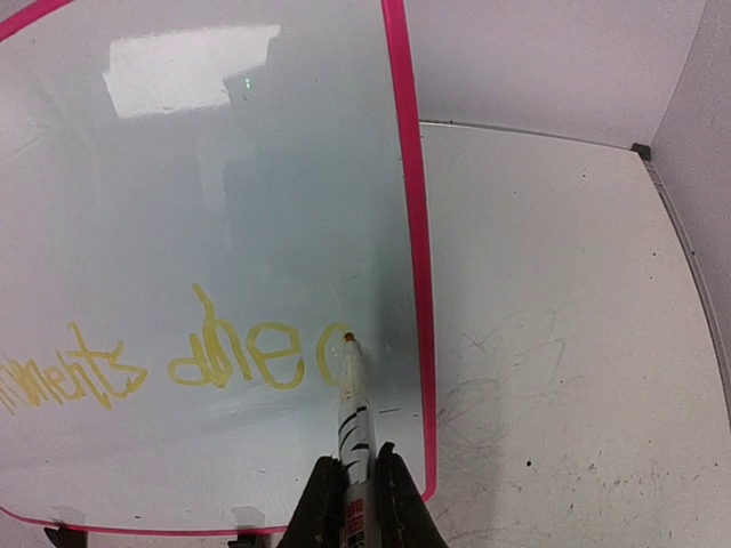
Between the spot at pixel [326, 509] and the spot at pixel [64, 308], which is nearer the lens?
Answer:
The spot at pixel [326, 509].
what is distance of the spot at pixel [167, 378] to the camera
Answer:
Around 14.8 centimeters.
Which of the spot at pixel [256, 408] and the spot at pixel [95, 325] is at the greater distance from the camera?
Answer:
The spot at pixel [256, 408].
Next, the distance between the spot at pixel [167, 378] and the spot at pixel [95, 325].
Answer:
Around 3.7 centimeters.
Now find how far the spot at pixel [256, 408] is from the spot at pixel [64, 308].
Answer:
Around 9.2 centimeters.
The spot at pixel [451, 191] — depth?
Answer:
Around 40.2 centimeters.
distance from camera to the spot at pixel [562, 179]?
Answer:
Around 40.6 centimeters.
